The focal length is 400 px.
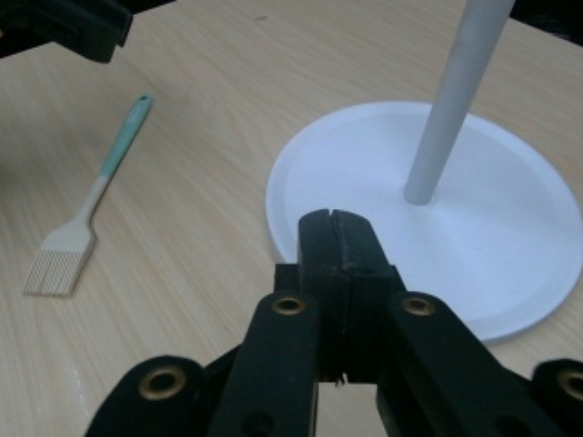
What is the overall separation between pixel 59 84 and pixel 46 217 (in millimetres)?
175

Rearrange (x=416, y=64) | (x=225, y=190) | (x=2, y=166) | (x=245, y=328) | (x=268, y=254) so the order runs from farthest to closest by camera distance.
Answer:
(x=416, y=64) > (x=2, y=166) > (x=225, y=190) > (x=268, y=254) > (x=245, y=328)

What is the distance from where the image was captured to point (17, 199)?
0.294 m

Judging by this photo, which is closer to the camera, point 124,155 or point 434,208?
point 434,208

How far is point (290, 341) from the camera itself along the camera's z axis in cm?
6.4

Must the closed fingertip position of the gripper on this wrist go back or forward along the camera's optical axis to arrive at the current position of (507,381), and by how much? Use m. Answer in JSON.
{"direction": "back", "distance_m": 0.057}

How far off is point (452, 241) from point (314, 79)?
214mm

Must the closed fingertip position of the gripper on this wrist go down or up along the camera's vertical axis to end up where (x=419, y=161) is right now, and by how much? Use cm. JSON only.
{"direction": "up", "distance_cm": 4.2}

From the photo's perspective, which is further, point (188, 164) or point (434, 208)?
point (188, 164)

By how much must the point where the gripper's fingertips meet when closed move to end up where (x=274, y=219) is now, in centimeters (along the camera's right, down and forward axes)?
(-2.2, -0.6, 14.9)

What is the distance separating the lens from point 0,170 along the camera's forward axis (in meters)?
0.314

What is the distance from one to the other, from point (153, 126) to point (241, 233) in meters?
0.144

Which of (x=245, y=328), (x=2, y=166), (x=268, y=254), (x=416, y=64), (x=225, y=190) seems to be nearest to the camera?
(x=245, y=328)

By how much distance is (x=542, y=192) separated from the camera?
27.0 cm

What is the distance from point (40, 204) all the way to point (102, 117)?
0.336 feet

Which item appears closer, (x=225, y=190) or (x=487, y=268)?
(x=487, y=268)

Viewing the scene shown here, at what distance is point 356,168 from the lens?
0.289 m

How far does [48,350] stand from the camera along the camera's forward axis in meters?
0.223

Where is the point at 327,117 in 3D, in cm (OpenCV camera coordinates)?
(2.9, -8.3, 32.4)

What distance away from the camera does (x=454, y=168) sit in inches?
11.26

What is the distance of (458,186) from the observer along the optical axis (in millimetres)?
275

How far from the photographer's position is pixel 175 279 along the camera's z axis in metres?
0.249

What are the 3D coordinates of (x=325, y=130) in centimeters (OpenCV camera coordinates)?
(2.7, -7.0, 31.5)

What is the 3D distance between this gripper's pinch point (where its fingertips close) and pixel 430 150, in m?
0.145

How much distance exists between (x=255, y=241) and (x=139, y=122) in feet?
0.529

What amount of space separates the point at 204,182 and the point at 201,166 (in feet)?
0.061

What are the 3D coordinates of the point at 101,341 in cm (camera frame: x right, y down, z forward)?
(-10.8, 7.0, 22.5)
